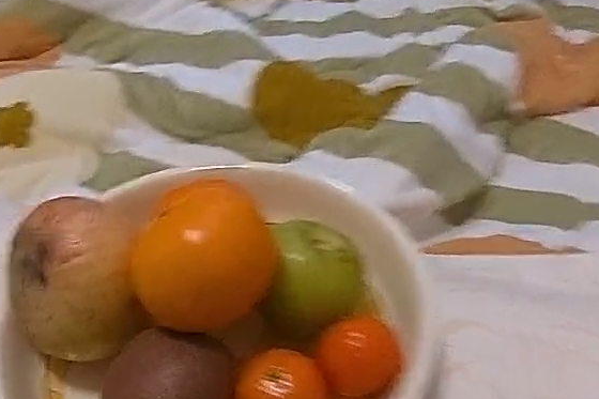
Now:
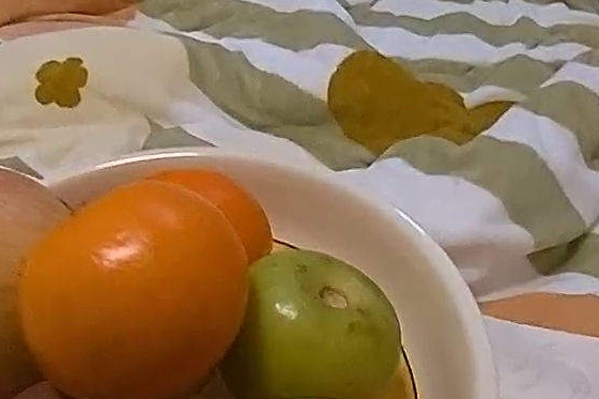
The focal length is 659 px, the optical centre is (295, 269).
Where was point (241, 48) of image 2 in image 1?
[166, 73]
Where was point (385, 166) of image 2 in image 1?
[311, 157]
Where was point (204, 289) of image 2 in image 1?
[255, 246]
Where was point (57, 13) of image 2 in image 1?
out of view
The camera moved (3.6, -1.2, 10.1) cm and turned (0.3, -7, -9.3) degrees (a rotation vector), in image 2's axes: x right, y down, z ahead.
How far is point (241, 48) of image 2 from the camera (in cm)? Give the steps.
Match in image 1: (166, 73)
Lens distortion: too large to triangulate
Depth ≈ 69.4 cm
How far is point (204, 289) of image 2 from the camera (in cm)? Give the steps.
Match in image 1: (255, 246)
Lens distortion: small
Without the rotation = (255, 246) rotated by (-0.3, 7, 9.3) degrees = (339, 250)
Disparity in x = 339 - 204 = 135 px
Pixels from centre = 339 - 295 = 44 px
Depth = (focal length × move right - pixels from centre × move ahead) / disparity = (659 × 3.6 - 44 × 10.1) / 135 = (2372.4 - 444.4) / 135 = 1928 / 135 = 14.3 cm
